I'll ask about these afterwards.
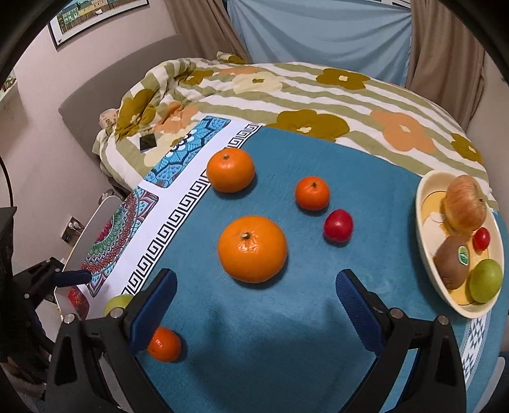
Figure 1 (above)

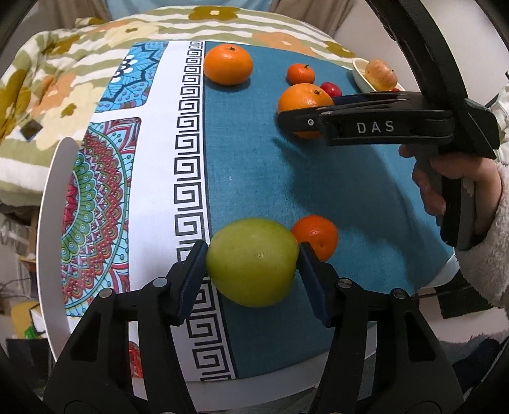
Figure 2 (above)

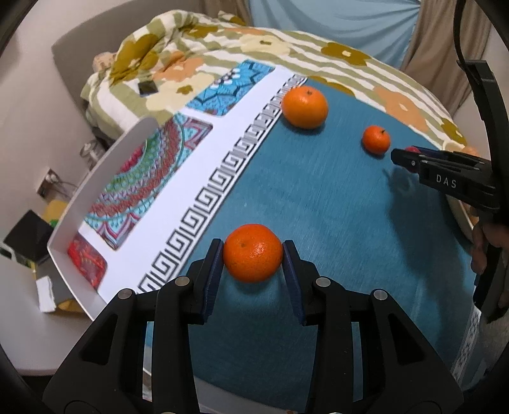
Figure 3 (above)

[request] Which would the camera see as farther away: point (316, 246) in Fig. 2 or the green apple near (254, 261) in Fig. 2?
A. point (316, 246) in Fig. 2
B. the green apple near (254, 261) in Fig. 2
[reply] A. point (316, 246) in Fig. 2
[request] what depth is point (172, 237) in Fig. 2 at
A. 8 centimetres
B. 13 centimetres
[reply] B. 13 centimetres
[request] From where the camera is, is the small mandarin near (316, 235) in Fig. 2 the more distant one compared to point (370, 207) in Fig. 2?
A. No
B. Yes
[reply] A. No
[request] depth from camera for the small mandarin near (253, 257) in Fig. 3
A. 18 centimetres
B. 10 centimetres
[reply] B. 10 centimetres
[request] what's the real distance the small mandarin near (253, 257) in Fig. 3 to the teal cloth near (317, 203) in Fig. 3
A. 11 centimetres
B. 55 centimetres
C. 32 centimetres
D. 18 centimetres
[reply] A. 11 centimetres
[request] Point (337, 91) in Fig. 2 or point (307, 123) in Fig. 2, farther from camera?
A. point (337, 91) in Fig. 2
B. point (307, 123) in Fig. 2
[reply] A. point (337, 91) in Fig. 2
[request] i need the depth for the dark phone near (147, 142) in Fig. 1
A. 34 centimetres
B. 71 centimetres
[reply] B. 71 centimetres
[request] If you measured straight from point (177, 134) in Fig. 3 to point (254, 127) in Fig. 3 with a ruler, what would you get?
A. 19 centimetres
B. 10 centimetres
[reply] B. 10 centimetres
